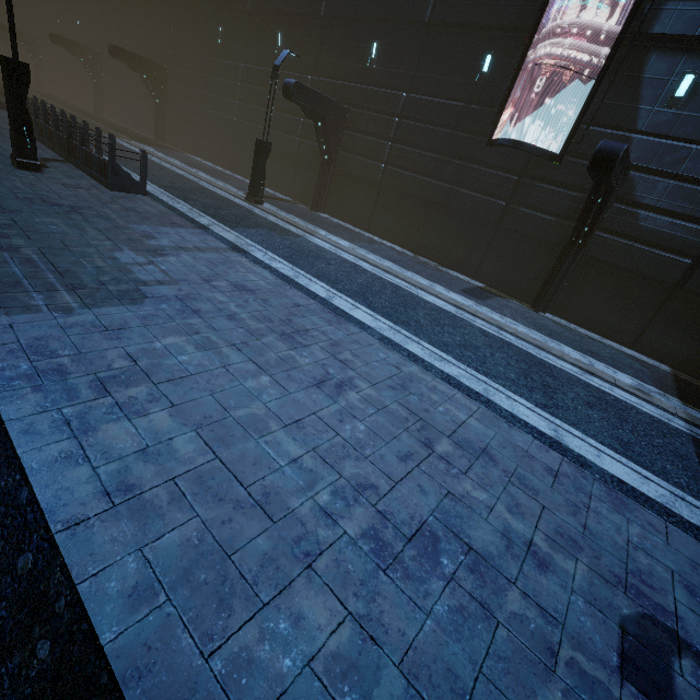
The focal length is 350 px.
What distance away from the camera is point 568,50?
1152 cm

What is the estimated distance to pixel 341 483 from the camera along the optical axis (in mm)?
3363

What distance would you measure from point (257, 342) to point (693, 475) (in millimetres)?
7135

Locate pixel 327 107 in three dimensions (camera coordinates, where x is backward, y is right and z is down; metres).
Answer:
(-15.82, -1.01, -10.95)

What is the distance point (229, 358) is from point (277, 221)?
10.2 m

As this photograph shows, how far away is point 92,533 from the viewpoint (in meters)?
2.38

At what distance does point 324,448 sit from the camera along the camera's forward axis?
3.70 metres

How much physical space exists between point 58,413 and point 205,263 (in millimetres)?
4939

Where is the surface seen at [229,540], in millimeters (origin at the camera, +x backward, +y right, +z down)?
(-2600, -898, 1418)

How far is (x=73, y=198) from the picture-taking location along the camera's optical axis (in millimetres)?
8641

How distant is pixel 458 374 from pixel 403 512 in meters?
3.48

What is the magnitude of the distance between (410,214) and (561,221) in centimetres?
619

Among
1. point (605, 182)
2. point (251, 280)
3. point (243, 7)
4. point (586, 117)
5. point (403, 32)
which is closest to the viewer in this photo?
point (251, 280)

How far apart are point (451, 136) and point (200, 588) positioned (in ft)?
53.8

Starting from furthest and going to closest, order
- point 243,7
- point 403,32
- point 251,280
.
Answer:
point 243,7
point 403,32
point 251,280

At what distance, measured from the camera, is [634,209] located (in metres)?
11.1

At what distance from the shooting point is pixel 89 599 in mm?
2072

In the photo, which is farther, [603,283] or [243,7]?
[243,7]

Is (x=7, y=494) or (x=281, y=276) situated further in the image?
(x=281, y=276)

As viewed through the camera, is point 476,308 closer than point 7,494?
No

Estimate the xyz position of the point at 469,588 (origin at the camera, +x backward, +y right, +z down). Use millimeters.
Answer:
(-2816, 964, 1923)

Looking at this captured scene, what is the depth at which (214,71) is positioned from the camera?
22.2 metres

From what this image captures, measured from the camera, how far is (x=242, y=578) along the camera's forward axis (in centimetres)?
241
